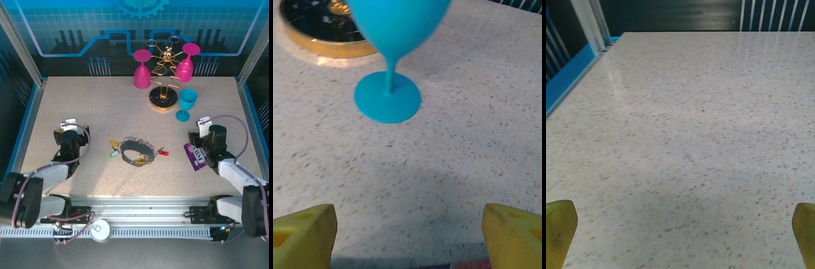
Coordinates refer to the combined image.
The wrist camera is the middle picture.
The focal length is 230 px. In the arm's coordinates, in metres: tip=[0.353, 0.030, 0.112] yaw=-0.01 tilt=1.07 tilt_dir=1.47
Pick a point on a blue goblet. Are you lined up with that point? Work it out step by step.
Blue goblet: pixel (388, 96)
Going straight down, the gripper lands at: (388, 249)
Error right in the picture ≈ -0.005 m
Error up in the picture ≈ 0.149 m
Picture right, in the arm's axes = (cos(yaw), sin(yaw)) = (cos(-0.01), sin(-0.01)) = (1.000, -0.010)
Picture up, in the arm's axes = (-sin(yaw), cos(yaw)) = (0.010, 1.000)
Move = error right · picture right + error up · picture up = -0.005 · (1.000, -0.010) + 0.149 · (0.010, 1.000) = (-0.004, 0.149) m
Target = tip + move = (0.353, 0.030) + (-0.004, 0.149) = (0.349, 0.179) m
Distance to move = √((-0.004)² + 0.149²) = 0.149 m
Lined up (within 0.02 m)? 0.149 ≥ 0.02, so no
